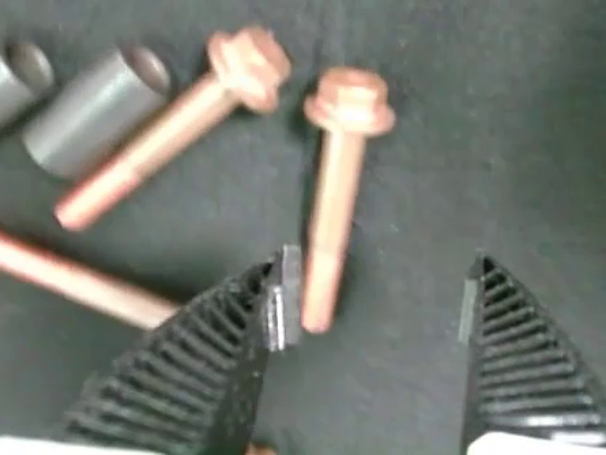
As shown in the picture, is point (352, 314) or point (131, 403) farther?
point (352, 314)

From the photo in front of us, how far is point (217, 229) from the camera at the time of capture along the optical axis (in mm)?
168

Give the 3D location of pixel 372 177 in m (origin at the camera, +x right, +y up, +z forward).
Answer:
(0.018, 0.013, 0.156)

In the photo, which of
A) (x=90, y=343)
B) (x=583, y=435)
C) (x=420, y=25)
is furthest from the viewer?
(x=90, y=343)

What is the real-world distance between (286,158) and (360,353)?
6.2cm

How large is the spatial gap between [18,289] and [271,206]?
79 millimetres

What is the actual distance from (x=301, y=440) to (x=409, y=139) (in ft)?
0.337

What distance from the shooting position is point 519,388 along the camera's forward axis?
92 millimetres

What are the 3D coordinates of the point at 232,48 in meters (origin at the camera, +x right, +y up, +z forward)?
(-0.016, 0.040, 0.139)

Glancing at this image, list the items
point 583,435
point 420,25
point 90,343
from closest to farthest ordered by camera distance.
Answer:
point 583,435 < point 420,25 < point 90,343

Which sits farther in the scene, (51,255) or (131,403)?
(51,255)

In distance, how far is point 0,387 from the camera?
0.200 metres

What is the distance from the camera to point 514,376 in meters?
0.094

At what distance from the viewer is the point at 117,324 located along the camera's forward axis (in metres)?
0.186

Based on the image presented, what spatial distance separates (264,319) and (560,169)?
83mm

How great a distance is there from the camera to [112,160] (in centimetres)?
15.7

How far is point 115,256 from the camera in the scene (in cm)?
17.6

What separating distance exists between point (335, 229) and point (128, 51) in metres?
0.065

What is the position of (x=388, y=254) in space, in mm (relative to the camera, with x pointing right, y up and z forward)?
(23, -7, 164)

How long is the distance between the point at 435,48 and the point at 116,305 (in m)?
0.110

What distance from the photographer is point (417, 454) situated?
0.632ft

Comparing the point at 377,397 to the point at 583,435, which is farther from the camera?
the point at 377,397

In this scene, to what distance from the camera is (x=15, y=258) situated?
173 mm
